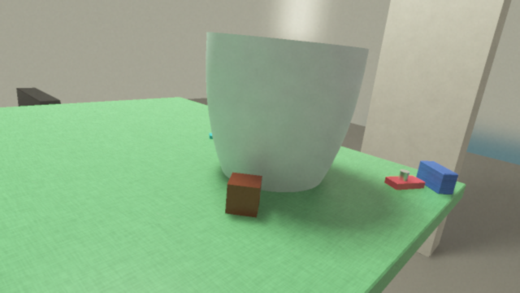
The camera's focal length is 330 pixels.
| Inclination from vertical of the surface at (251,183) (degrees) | 88 |
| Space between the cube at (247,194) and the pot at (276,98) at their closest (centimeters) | 2.8 |
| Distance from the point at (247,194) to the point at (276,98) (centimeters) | 12.9 |
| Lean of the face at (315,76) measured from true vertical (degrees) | 2 |
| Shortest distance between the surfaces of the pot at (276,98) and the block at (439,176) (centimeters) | 16.4 |
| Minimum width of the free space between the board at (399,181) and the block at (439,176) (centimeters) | 1.0 |
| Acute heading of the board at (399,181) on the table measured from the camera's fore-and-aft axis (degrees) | 69 |
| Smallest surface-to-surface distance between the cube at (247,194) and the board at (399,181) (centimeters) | 25.1 |
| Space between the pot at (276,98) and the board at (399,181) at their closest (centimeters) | 10.2 |
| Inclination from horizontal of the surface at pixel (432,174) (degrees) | 90 |
